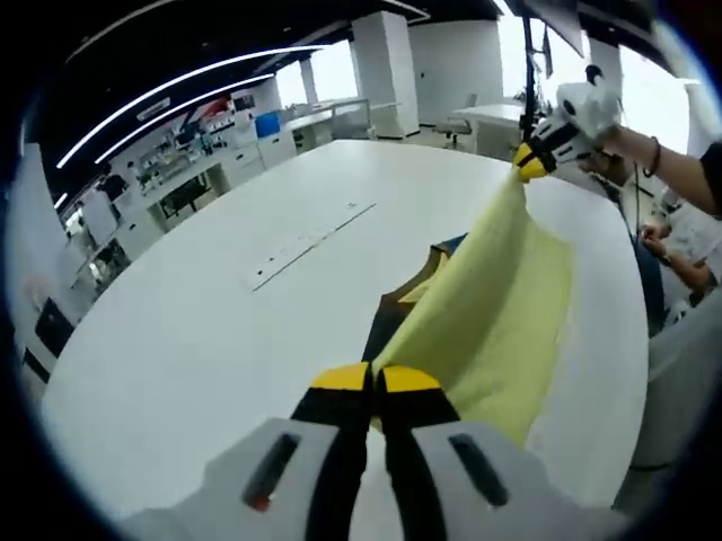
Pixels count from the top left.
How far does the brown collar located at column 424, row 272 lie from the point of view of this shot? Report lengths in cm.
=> 31.8 cm
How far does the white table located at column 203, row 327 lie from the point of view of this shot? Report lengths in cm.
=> 29.5 cm
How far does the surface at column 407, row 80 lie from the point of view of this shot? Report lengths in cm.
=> 336.5 cm
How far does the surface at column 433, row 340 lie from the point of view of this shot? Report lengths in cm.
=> 14.8 cm
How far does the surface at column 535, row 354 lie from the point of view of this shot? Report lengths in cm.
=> 20.0 cm
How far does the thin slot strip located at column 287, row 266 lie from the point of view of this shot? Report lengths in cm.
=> 37.4 cm
